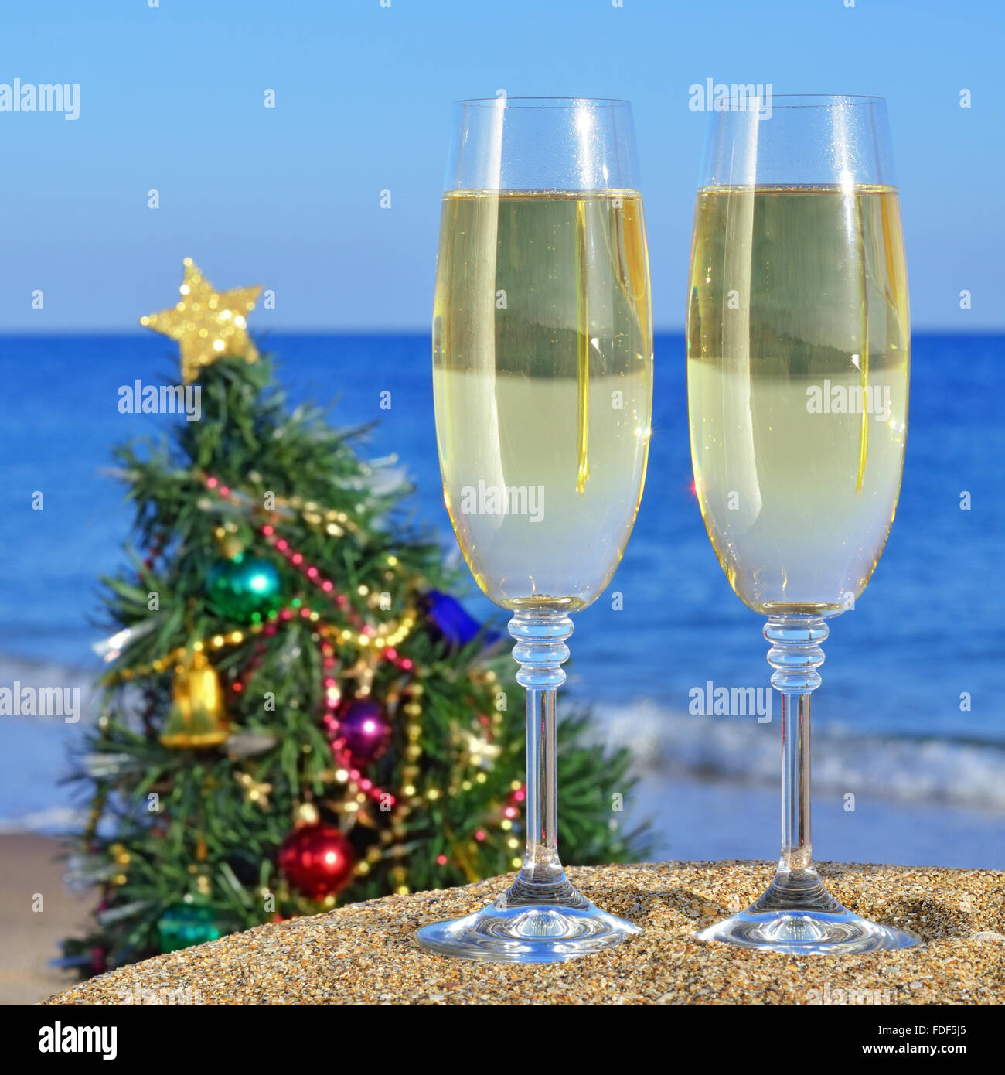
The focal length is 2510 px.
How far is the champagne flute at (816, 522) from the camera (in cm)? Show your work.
Endpoints: (795, 96), (800, 954)
Actual size ≈ 23.0 cm
Apparent size = √((800 - 795)² + (954 - 96)²) = 858 px
Distance = focal length × actual size / apparent size = 2510 × 23.0 / 858 = 67.3 cm
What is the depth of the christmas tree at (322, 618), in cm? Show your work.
Endpoints: (193, 264), (175, 949)
Actual size ≈ 30.4 cm
Apparent size = √((193 - 175)² + (949 - 264)²) = 685 px
Distance = focal length × actual size / apparent size = 2510 × 30.4 / 685 = 111.4 cm
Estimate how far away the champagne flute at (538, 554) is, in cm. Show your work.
Endpoints: (549, 97), (527, 962)
Actual size ≈ 23.3 cm
Apparent size = √((549 - 527)² + (962 - 97)²) = 865 px
Distance = focal length × actual size / apparent size = 2510 × 23.3 / 865 = 67.6 cm
